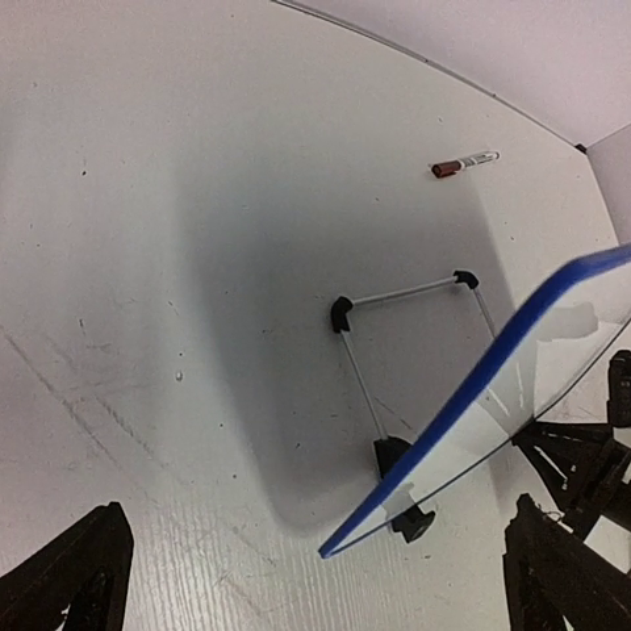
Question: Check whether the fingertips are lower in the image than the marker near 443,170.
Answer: Yes.

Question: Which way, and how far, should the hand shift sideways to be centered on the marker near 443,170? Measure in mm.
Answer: About 122 mm right.

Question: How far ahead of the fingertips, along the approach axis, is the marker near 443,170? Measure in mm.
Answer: 380 mm forward.

